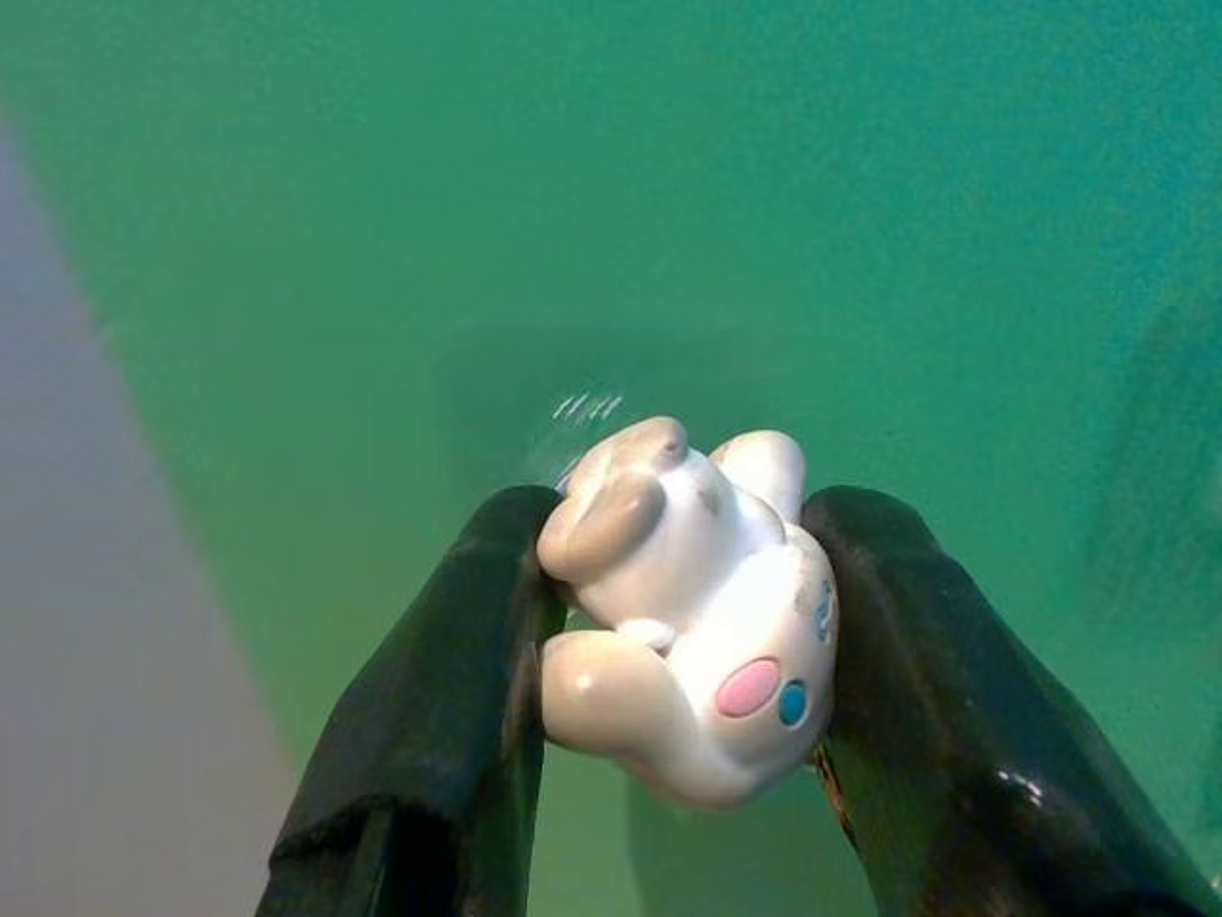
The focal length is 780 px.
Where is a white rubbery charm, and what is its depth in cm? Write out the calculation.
Position in the image: (676, 545)
Edges: (684, 430), (693, 804)
Size in the image = sqrt((693 - 684)^2 + (804 - 430)^2) = 374 px
Actual size ≈ 3.8 cm
Depth = focal length * actual size / size in the image = 780 * 3.8 / 374 = 7.9 cm
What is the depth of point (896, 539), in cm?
8.1
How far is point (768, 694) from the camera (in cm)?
7.3
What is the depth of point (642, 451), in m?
0.081
